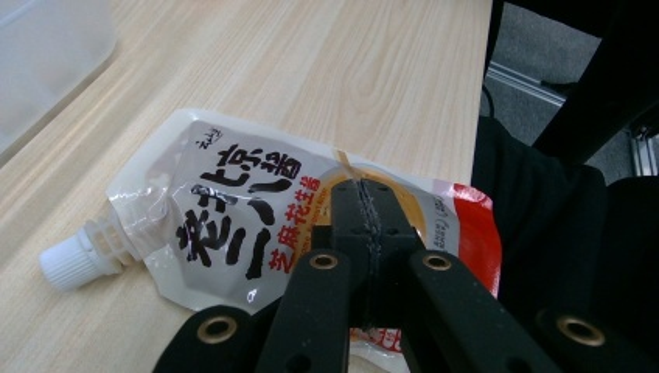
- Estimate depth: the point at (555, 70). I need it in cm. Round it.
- 135 cm
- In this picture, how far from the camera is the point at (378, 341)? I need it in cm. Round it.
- 12 cm
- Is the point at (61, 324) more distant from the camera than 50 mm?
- yep
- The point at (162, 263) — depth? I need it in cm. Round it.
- 13 cm
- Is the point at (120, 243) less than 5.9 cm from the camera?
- nope
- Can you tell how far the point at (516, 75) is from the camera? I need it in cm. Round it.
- 129 cm
